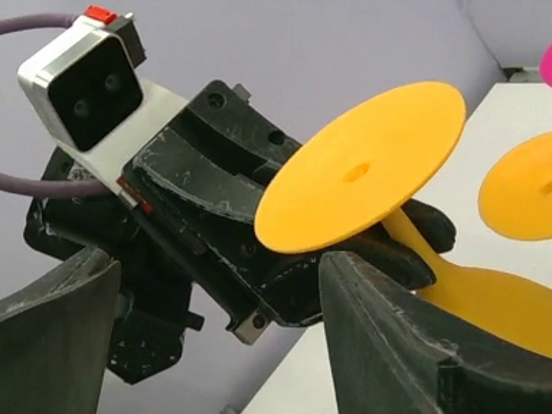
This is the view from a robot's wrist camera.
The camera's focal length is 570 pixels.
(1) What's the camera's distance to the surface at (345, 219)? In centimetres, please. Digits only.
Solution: 15.4
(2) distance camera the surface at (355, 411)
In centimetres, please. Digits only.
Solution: 11.6
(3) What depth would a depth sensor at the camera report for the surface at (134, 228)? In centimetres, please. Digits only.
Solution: 31.5
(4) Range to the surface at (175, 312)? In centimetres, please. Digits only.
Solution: 34.6
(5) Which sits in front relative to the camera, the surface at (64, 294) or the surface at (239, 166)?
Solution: surface at (64, 294)
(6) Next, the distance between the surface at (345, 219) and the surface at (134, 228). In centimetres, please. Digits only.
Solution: 18.9
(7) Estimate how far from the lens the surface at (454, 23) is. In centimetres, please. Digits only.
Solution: 95.5
